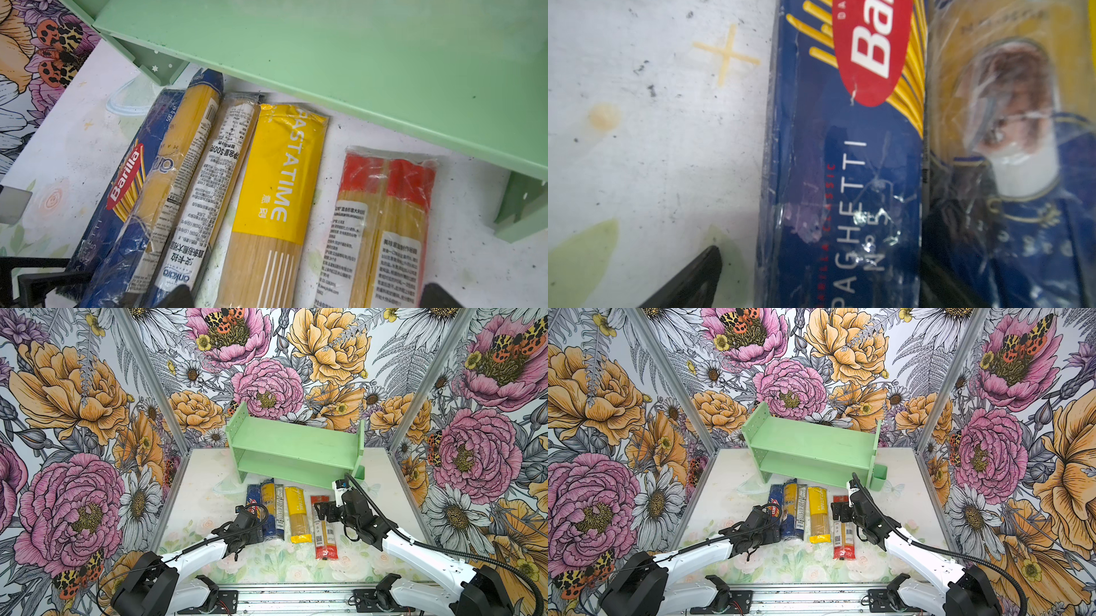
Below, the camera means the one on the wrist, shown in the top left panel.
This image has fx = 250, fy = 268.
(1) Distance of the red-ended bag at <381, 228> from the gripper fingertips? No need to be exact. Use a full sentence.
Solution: Measured at the fingertips, my distance to the red-ended bag at <381, 228> is 13 cm.
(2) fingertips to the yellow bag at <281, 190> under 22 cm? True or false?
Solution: True.
